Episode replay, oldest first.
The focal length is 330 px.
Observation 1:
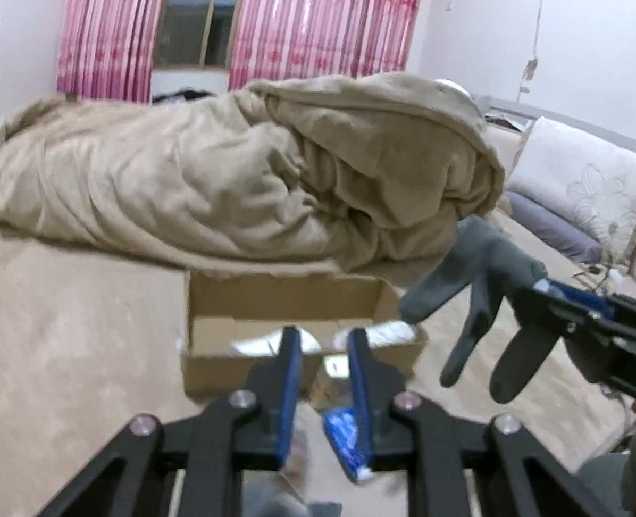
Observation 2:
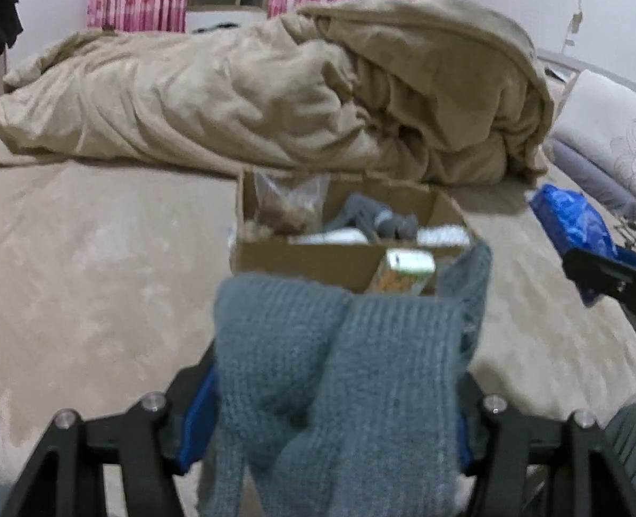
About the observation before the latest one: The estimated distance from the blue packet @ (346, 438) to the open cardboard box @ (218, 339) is 180 millimetres.
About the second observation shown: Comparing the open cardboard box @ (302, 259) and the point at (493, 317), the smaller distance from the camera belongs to the open cardboard box @ (302, 259).
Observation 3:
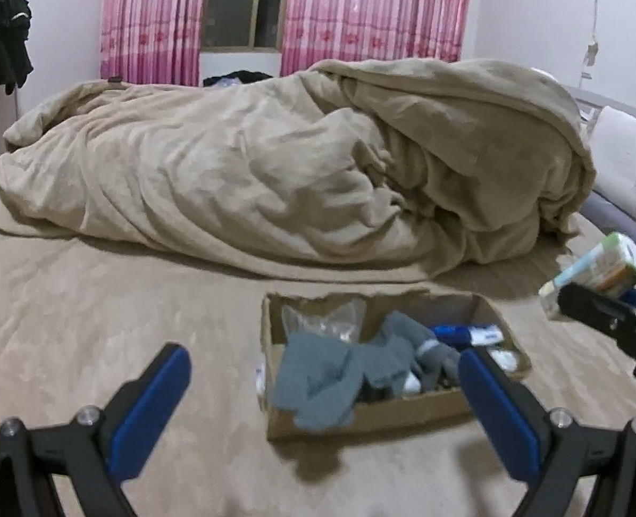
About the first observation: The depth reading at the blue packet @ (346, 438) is 263 millimetres.
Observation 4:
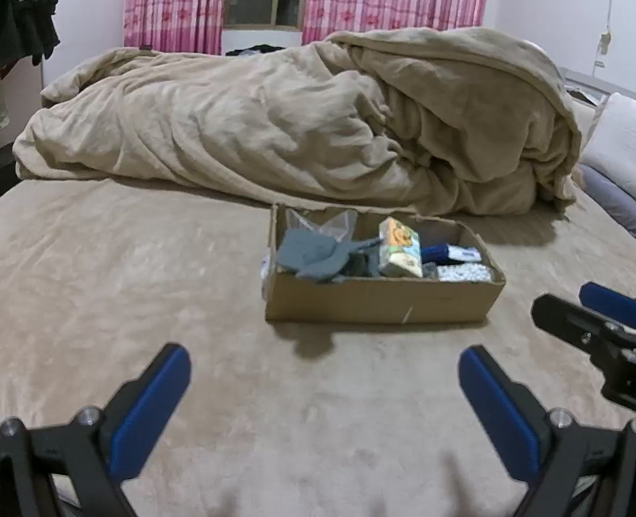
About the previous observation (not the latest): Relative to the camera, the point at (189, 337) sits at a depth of 334 millimetres.
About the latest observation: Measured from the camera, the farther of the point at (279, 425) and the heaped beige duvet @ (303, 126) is the heaped beige duvet @ (303, 126).
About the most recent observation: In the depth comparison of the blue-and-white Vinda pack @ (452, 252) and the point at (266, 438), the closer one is the point at (266, 438).
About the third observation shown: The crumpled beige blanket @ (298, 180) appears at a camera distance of 398 millimetres.
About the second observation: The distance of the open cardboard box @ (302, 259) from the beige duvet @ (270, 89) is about 286 millimetres.
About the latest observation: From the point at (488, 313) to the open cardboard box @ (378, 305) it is 169 millimetres.
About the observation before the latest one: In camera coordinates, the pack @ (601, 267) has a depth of 133 millimetres.
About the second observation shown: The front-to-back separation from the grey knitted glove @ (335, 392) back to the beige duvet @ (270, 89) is 336 millimetres.
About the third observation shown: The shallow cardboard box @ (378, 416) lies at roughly 238 millimetres from the camera.
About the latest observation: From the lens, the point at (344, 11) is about 2096 millimetres away.
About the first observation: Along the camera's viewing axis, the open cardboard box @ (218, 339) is 354 millimetres out.
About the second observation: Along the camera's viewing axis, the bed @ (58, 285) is 257 millimetres out.
